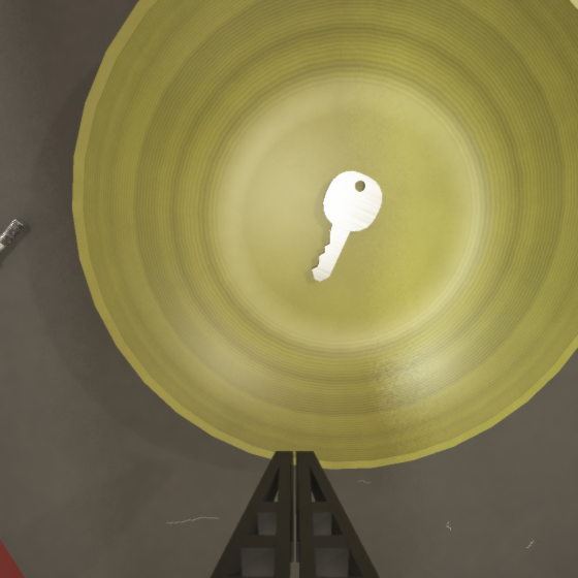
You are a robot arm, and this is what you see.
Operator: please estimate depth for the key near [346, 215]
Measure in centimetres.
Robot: I'd estimate 14.3 cm.
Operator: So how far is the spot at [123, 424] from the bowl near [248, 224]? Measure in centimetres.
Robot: 10.1 cm or so.
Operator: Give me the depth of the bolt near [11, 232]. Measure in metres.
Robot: The depth is 0.144 m.
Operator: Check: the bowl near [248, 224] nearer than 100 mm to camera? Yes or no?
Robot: no
